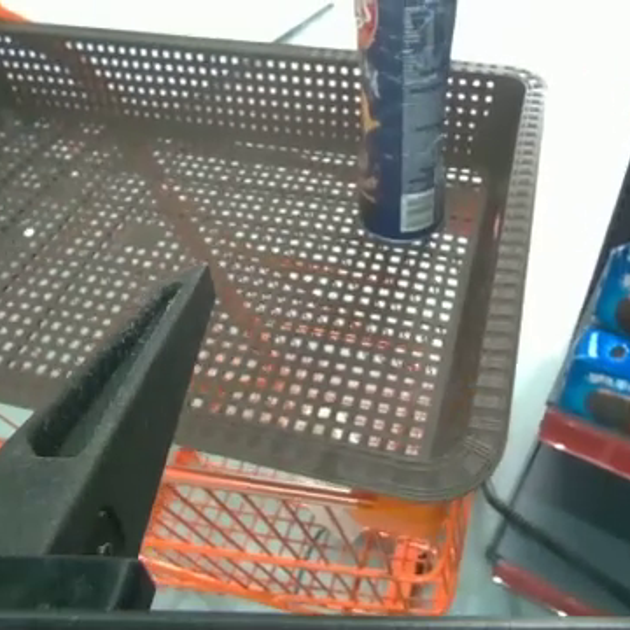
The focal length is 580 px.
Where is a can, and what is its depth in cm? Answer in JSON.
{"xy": [403, 28], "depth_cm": 29.4}
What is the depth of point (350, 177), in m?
0.462
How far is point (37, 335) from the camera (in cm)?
36.6
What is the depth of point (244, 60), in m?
0.467
